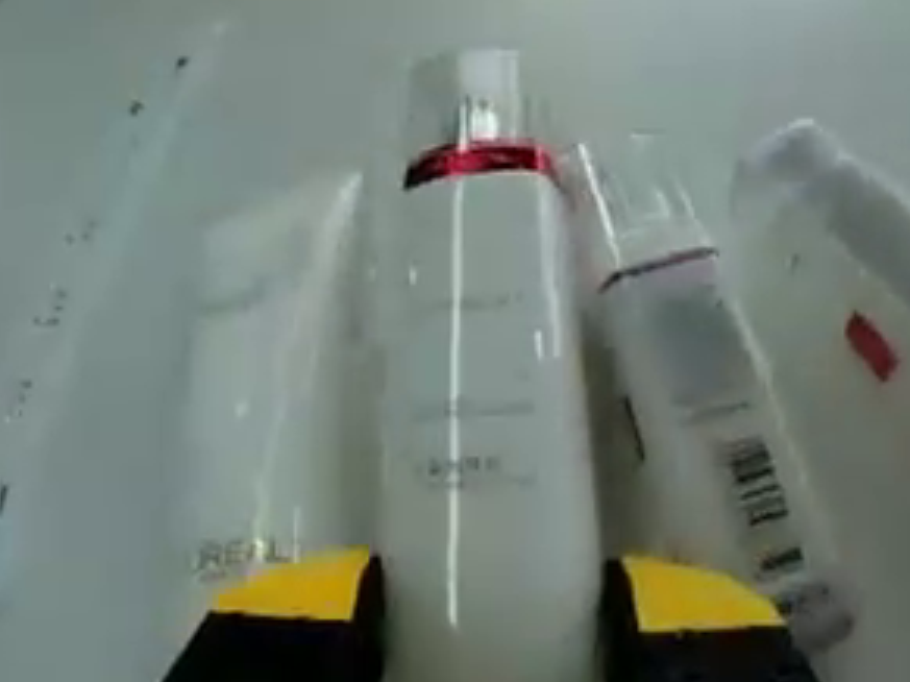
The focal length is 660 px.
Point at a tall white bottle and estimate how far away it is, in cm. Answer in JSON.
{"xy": [486, 483], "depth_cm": 10.1}
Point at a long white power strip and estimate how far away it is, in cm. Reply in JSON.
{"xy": [117, 176], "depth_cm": 27.5}
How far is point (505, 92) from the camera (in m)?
0.153
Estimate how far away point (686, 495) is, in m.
0.110
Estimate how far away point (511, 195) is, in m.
0.130
